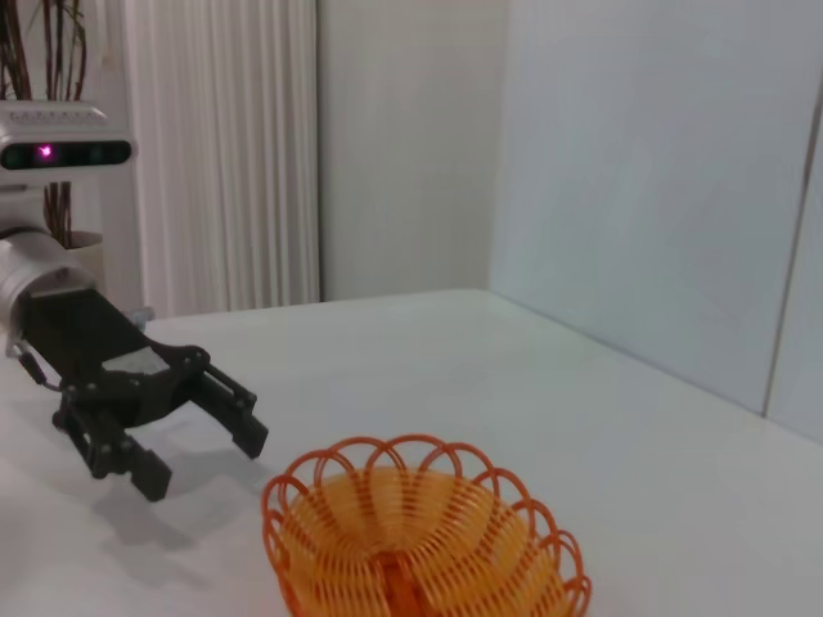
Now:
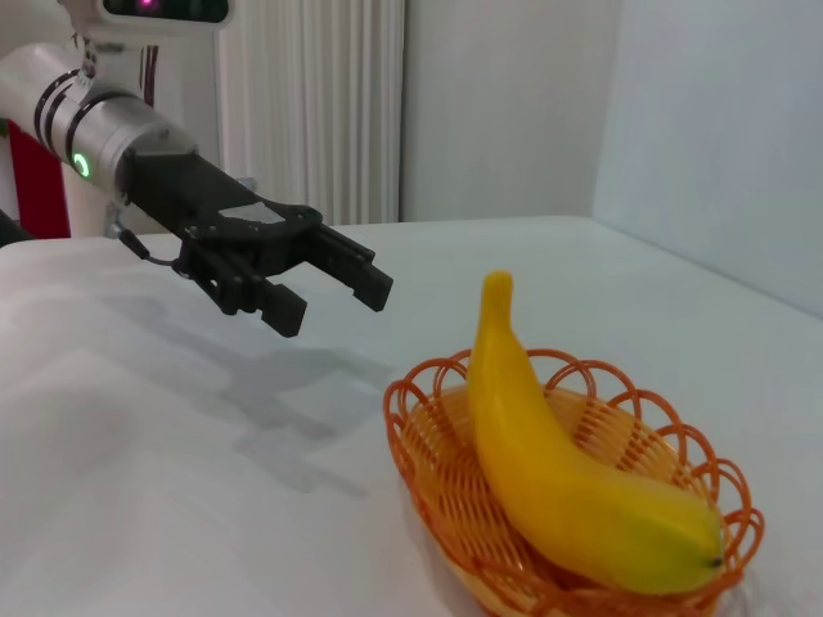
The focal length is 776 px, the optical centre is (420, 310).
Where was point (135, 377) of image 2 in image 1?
[35, 484]
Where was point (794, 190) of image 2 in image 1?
[655, 265]
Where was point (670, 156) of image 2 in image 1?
[552, 234]
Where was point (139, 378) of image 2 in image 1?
[38, 485]
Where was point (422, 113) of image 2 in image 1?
[340, 188]
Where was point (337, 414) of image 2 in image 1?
[230, 508]
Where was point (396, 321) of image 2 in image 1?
[296, 409]
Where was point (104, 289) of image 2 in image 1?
[9, 395]
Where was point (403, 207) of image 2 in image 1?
[327, 278]
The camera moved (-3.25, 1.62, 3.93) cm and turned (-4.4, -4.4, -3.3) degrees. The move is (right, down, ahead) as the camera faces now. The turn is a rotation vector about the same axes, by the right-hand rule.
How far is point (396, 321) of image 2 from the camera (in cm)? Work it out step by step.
Same point in image 1: (296, 409)
Lens distortion: small
Corrected for the turn = (296, 409) rotated by (4.4, 4.4, 3.3) degrees = (353, 343)
Parallax in x = 353 - 396 = -43 px
Pixels from centre = 353 - 420 = -67 px
Depth = (focal length · move right - pixels from centre · move ahead) / parallax = (776 · (-3.25) - (-67) · 3.93) / (-43) = (-2522 - (-263.31)) / (-43) = -2258.69 / (-43) = 52.5 cm
